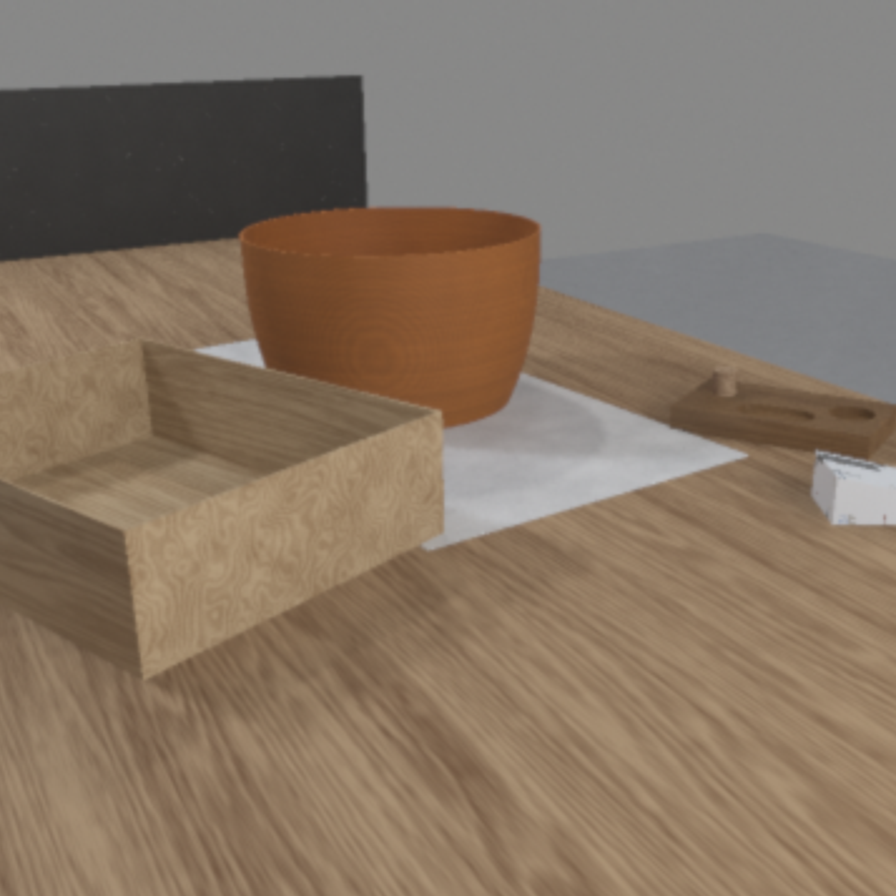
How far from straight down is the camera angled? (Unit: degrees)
70
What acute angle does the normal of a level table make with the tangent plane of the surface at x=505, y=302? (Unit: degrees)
4
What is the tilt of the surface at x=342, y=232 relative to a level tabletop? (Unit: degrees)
89
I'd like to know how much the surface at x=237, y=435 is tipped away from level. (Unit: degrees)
90
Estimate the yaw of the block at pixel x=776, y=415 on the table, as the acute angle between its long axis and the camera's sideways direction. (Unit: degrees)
33
